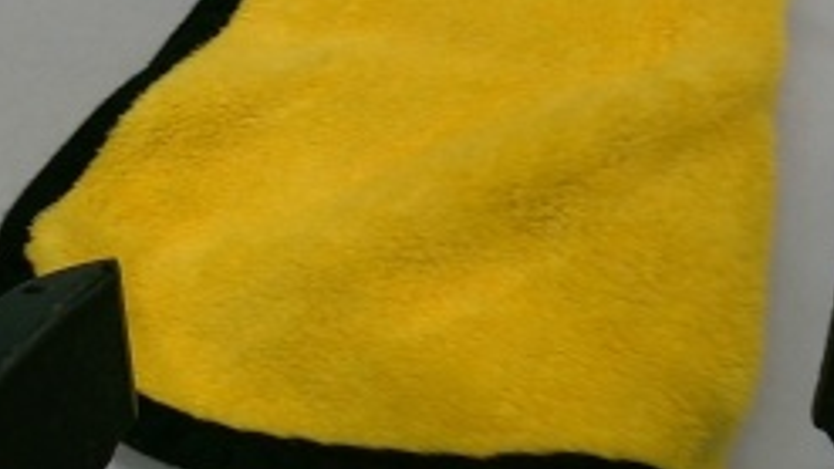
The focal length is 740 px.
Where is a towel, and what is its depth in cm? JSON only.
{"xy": [417, 183], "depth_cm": 15.7}
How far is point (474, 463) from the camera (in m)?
0.124
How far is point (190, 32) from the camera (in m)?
0.199
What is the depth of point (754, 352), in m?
0.134
